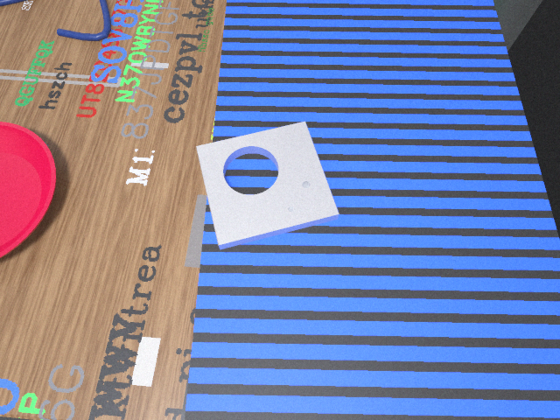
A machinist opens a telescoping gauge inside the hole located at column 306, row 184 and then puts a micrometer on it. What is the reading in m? 0.006 m.
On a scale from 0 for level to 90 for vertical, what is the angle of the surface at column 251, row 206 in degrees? 0°.
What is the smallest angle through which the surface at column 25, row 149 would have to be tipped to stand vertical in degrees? 50°.
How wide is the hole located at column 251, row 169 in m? 0.043 m.
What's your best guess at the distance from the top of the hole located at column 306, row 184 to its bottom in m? 0.007 m.
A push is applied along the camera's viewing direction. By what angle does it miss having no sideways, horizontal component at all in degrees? 24°.
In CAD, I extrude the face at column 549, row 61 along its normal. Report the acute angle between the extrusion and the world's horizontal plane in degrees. 0°.
